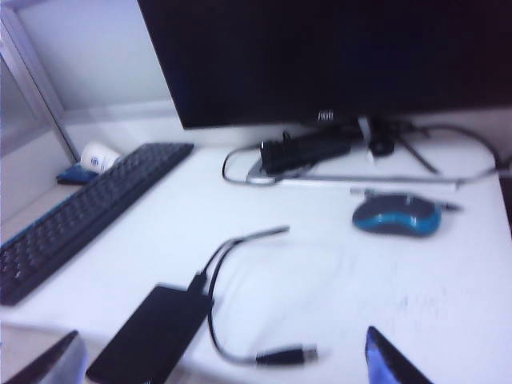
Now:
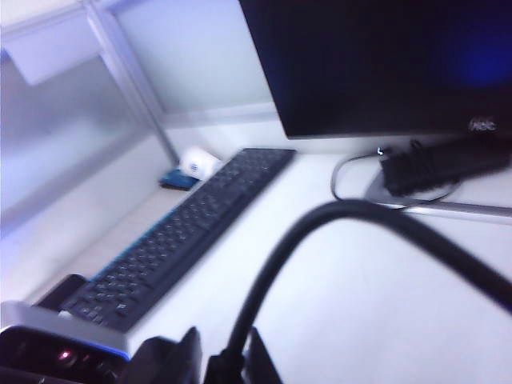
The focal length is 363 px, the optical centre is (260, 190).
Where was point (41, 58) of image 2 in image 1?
out of view
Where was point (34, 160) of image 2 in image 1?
out of view
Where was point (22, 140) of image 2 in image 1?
out of view
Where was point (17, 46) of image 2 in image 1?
out of view
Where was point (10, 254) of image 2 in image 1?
out of view
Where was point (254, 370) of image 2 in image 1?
on the gripper
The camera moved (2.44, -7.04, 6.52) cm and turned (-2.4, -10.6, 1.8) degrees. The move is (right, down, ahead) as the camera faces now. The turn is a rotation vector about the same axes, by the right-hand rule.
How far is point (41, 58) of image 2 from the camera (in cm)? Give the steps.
Match in image 1: out of view, so can't triangulate
Depth by eye: about 70.5 cm
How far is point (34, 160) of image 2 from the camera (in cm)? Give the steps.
Match in image 1: out of view, so can't triangulate
Depth by eye: about 72.8 cm
